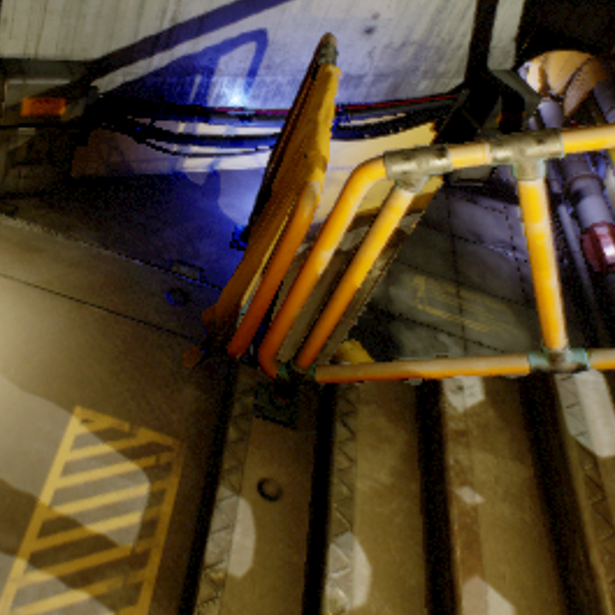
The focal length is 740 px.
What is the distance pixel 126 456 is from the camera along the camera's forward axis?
333 centimetres

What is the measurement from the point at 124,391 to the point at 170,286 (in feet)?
2.43

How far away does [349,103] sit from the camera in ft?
16.6

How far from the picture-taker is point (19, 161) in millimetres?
3818

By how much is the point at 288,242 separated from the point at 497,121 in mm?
3161

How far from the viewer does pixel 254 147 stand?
4.81 m

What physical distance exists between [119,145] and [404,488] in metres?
2.53

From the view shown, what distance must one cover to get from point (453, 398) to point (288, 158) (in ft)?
4.22

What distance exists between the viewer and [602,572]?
2682 millimetres

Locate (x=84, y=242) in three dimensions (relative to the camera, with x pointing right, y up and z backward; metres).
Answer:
(-1.26, 0.37, -4.03)

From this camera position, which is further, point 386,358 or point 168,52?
point 386,358

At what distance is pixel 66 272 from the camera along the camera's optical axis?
384cm

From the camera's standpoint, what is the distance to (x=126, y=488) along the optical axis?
3237 mm

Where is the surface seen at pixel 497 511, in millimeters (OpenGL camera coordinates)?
(674, -718, -2989)

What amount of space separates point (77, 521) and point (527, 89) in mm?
4321

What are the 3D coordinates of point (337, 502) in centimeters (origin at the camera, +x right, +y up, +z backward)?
(9, -72, -303)

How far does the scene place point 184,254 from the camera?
4264 millimetres

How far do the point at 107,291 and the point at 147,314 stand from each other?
25 cm

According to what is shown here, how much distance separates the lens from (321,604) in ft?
9.07
